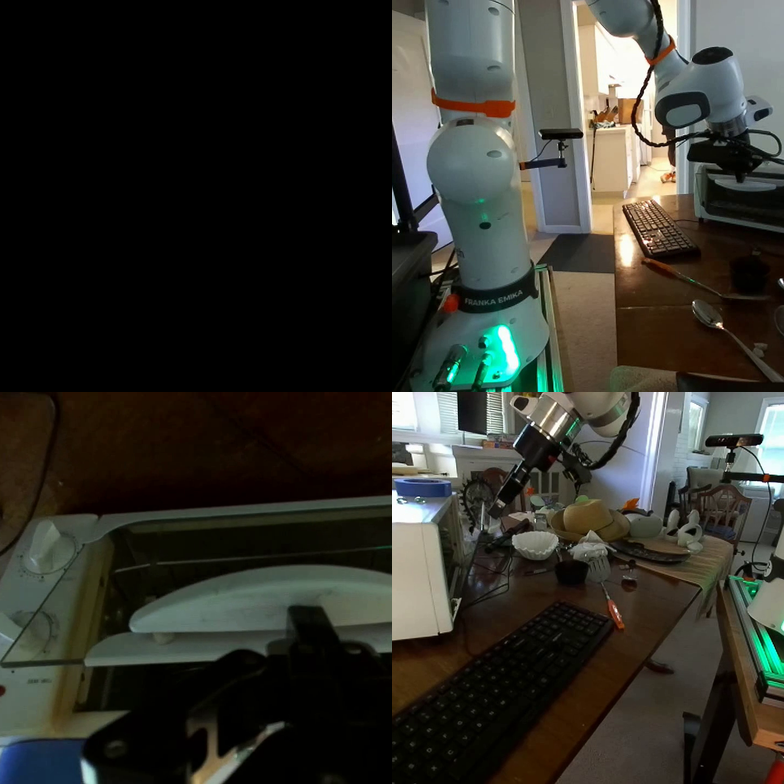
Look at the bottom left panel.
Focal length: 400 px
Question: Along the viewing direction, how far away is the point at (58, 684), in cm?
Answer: roughly 25.9 cm

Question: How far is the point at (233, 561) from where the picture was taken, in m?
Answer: roughly 0.329 m

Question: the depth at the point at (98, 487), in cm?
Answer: roughly 34.8 cm

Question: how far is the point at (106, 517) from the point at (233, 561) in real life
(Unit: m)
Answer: roughly 0.111 m

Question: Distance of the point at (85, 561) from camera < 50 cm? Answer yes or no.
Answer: yes

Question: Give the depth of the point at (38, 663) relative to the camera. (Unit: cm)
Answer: roughly 26.7 cm

